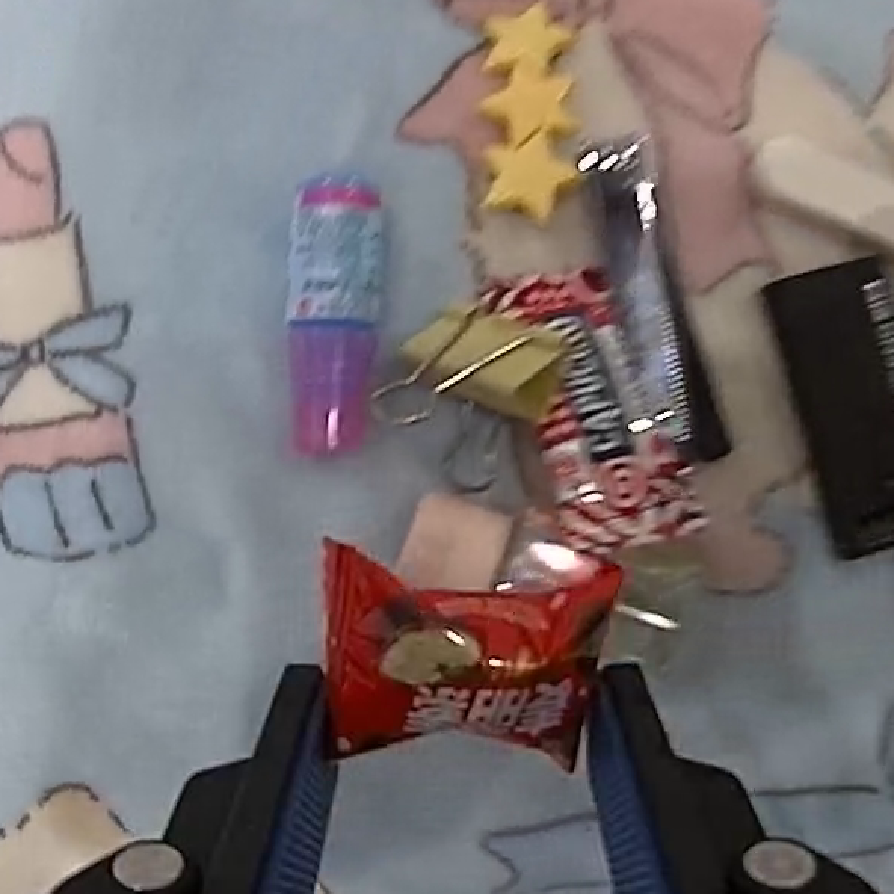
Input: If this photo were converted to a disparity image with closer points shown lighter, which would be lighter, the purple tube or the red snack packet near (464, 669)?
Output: The red snack packet
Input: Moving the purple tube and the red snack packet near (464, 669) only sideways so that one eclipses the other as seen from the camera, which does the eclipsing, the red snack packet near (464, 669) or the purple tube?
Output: The red snack packet
